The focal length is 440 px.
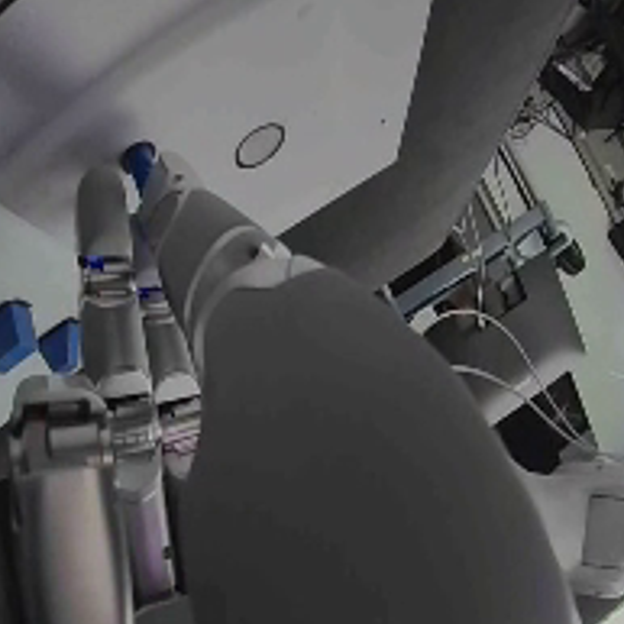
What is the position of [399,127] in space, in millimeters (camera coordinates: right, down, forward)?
(49, -81, 231)

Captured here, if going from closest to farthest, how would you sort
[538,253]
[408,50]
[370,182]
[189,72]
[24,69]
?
[24,69]
[189,72]
[408,50]
[370,182]
[538,253]

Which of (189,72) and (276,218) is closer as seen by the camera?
(189,72)

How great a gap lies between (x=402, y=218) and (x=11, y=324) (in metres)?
0.33

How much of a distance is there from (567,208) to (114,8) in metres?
3.31

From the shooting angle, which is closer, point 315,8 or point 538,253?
point 315,8

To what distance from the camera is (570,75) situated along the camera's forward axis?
2.25 metres

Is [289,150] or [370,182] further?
[370,182]

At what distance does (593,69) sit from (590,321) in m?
1.35

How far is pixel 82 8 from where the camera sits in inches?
3.23

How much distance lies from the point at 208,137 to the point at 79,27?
6.3cm

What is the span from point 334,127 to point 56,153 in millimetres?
121

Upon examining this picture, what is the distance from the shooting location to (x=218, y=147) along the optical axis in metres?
0.15

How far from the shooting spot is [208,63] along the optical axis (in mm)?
117

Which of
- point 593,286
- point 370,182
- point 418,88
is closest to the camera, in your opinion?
point 418,88

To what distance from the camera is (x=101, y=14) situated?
0.09 meters

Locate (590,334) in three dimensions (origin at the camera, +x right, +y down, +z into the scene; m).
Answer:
(1.977, 0.113, 2.775)

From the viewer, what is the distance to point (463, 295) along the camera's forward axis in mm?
1505

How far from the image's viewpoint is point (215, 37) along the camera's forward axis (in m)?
0.11

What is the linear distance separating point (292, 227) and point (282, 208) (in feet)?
0.14

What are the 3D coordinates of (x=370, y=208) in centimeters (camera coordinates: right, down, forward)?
(4.5, -6.3, 32.6)

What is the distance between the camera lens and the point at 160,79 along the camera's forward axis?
0.11 m

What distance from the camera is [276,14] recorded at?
0.12 meters
